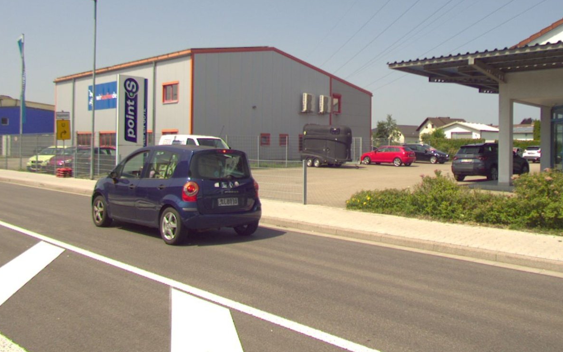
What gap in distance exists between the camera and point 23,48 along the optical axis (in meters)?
28.9

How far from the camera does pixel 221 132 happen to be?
106 feet

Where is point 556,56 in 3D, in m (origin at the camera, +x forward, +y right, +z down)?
(11.37, 6.96, -2.94)

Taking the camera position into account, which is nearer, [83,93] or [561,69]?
[561,69]

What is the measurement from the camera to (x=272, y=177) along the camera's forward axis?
7.60 meters

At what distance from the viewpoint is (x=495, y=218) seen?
8680mm

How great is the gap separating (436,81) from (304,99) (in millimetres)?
21873

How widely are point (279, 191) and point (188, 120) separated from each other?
2479 cm

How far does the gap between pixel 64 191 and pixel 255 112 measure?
18.2m

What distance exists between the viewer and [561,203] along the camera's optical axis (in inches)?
314

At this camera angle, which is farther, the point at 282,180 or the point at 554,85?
the point at 554,85

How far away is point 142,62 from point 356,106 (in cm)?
1887

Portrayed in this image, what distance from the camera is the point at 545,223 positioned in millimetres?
8297

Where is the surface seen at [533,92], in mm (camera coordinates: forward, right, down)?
(13362, 7442, -2365)

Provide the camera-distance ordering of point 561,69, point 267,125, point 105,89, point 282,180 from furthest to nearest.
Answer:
1. point 105,89
2. point 267,125
3. point 561,69
4. point 282,180

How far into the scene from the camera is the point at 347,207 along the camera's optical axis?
1134 centimetres

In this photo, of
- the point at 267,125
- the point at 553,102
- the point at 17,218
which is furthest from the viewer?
the point at 267,125

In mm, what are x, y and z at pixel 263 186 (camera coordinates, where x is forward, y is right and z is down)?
(6753, -237, 140)

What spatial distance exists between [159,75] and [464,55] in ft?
81.6

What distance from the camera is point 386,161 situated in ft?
112

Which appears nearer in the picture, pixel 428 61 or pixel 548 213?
pixel 548 213

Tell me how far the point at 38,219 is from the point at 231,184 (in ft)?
18.6

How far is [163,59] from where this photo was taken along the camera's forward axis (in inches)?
1283
